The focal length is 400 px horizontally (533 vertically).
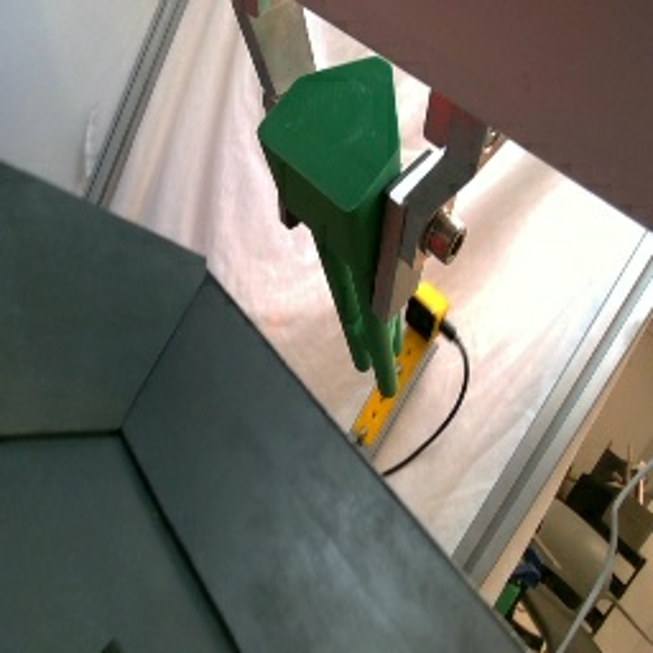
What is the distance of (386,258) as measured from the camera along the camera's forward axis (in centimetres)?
12.6

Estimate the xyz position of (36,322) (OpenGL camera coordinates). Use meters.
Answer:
(-0.292, 0.005, -0.411)

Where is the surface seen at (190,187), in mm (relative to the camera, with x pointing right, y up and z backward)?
(-261, 215, -808)

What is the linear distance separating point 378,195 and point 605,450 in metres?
4.863

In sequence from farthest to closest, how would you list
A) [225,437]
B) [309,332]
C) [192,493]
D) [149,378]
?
[309,332] > [149,378] > [225,437] > [192,493]

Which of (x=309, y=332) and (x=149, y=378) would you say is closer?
(x=149, y=378)

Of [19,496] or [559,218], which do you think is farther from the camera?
[559,218]

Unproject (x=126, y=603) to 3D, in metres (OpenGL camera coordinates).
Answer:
(-0.169, -0.181, -0.347)

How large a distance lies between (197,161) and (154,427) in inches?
18.58

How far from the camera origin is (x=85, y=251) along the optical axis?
0.464m

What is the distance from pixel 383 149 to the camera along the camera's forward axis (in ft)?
0.372

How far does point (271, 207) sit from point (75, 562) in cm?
49.7

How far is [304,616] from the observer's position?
0.390m

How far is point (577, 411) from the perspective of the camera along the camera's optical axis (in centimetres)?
44.2

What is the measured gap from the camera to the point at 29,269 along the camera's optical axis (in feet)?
1.343

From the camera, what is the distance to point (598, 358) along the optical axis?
0.449 metres

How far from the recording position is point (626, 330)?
17.38 inches

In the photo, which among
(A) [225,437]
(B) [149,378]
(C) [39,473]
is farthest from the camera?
(B) [149,378]

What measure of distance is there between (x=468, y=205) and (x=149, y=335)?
0.460m

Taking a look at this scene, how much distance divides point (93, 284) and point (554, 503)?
2.340 meters

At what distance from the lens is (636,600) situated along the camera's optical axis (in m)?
2.860

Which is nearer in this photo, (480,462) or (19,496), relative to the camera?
(19,496)

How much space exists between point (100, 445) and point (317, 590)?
10.86 inches
